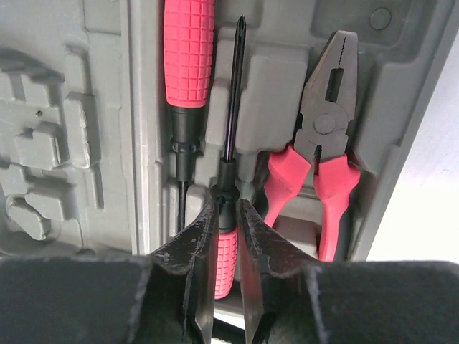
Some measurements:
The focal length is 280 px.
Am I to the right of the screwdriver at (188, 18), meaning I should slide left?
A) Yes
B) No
A) Yes
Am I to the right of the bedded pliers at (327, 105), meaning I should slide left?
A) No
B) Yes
A) No
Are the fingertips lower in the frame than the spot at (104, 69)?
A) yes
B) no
A) yes
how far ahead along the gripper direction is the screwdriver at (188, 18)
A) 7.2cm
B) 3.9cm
B) 3.9cm
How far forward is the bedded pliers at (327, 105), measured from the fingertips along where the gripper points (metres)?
0.017m.
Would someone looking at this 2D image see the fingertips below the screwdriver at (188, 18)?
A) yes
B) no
A) yes
